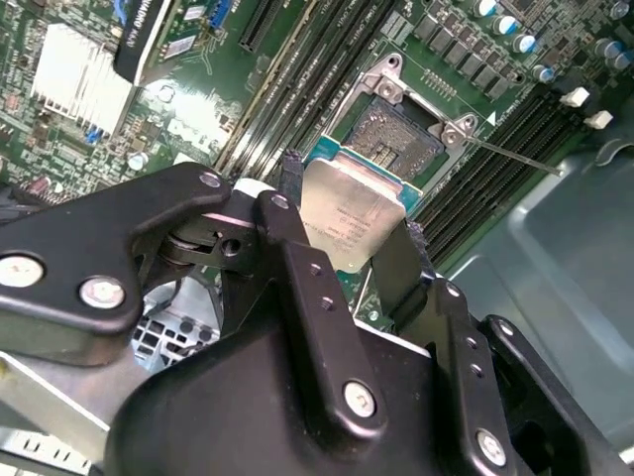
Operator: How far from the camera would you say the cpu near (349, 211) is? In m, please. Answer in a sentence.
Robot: It's 0.15 m away.
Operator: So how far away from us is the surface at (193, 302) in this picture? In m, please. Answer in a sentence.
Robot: Its depth is about 0.31 m.
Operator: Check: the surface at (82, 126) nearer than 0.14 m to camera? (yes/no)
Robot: no
